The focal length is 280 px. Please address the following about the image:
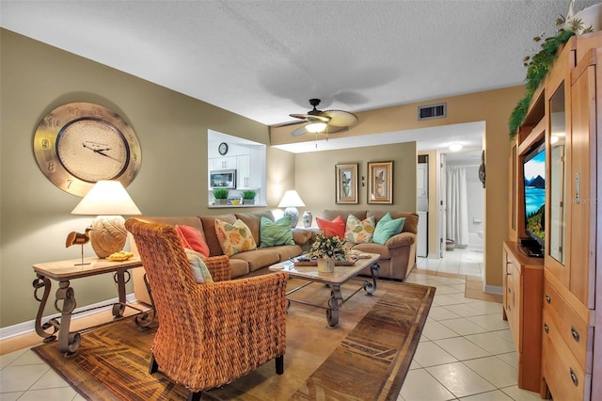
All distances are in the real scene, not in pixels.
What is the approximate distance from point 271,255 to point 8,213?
95.9 inches

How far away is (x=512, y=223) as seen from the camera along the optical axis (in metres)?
2.90

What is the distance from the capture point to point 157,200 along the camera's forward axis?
10.9 feet

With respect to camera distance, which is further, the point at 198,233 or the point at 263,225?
the point at 263,225

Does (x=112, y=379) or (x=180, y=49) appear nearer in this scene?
(x=112, y=379)

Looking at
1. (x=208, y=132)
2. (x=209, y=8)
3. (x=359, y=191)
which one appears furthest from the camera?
(x=359, y=191)

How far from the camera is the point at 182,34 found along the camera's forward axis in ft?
7.59

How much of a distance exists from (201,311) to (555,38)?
7.25 feet

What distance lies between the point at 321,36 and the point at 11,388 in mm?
3239

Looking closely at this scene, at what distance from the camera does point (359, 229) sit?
4.43 metres

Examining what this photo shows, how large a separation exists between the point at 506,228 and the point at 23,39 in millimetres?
5305

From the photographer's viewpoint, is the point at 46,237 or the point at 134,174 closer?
the point at 46,237

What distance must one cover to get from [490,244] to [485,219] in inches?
12.3

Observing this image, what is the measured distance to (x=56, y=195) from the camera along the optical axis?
2.53 m

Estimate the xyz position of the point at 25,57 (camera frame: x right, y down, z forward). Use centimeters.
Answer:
(-234, -121, 235)

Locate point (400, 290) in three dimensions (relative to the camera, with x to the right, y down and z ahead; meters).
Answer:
(1.24, 1.12, 3.45)

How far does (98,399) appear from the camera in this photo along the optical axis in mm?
1548

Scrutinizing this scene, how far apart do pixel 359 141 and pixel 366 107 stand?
723 millimetres

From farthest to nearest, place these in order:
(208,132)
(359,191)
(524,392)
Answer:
(359,191)
(208,132)
(524,392)

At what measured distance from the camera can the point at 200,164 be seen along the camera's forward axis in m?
3.87

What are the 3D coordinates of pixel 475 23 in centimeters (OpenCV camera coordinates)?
(137, -139, 217)

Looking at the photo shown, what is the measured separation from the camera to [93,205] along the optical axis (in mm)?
2326

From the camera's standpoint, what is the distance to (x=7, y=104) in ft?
7.38
